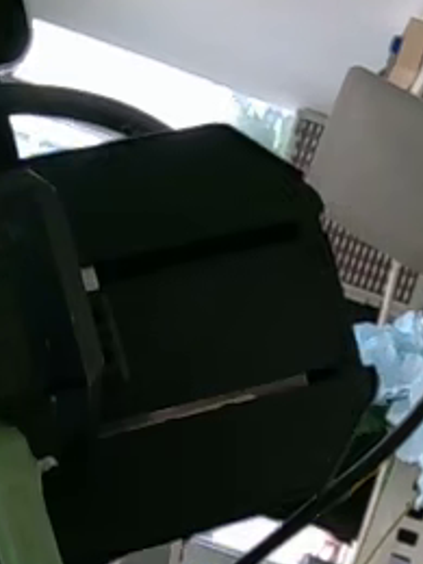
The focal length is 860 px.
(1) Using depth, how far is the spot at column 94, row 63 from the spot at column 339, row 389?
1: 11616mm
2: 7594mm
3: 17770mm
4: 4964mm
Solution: 4
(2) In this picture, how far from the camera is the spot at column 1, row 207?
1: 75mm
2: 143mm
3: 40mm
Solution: 1
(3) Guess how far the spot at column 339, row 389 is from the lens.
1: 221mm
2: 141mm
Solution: 2
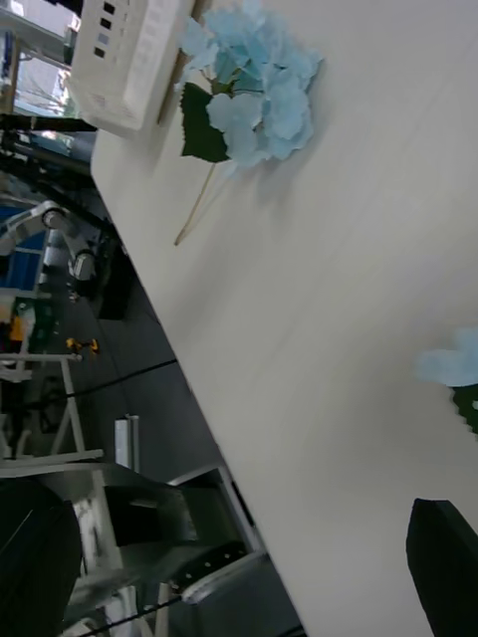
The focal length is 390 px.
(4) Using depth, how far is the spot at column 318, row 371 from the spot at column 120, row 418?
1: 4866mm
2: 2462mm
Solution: 2
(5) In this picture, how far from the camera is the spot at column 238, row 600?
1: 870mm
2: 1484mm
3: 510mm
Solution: 2
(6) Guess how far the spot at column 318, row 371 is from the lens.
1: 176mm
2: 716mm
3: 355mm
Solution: 3
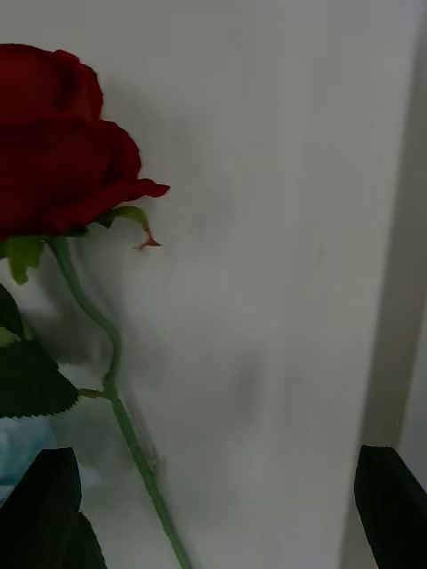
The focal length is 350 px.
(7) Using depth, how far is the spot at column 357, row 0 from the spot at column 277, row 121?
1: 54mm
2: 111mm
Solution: 1
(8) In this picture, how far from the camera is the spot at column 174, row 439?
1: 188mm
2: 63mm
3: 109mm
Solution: 1
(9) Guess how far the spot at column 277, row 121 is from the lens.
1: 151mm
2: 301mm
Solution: 1
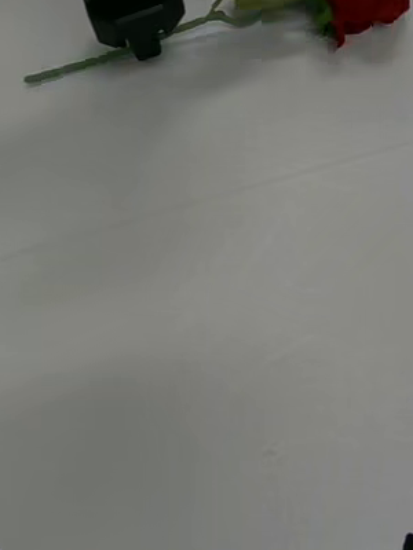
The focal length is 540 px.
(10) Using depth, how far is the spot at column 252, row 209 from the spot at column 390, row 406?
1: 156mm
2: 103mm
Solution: 1
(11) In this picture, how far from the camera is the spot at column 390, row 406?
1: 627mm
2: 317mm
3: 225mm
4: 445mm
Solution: 2
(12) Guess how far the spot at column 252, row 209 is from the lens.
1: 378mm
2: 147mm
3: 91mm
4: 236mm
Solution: 1
